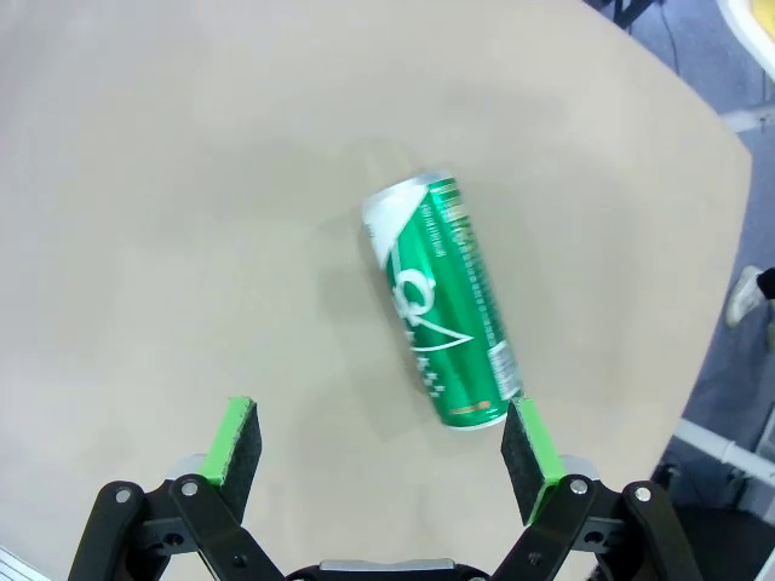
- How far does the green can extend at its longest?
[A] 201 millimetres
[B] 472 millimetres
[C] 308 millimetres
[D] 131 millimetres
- [D] 131 millimetres
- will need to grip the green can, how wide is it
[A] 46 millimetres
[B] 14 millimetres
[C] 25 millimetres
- [A] 46 millimetres
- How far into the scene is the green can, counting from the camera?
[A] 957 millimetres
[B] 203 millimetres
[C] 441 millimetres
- [B] 203 millimetres
